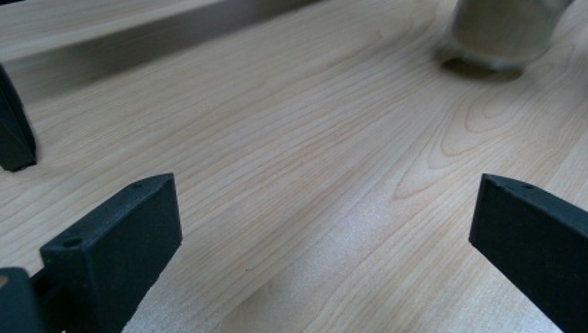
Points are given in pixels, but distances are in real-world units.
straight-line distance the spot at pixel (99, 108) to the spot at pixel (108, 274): 19.7 centimetres
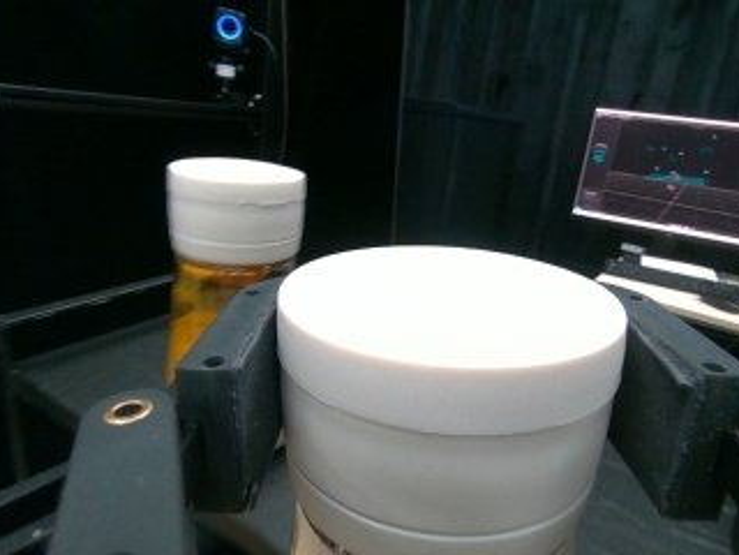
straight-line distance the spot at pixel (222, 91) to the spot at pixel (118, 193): 36.5 centimetres
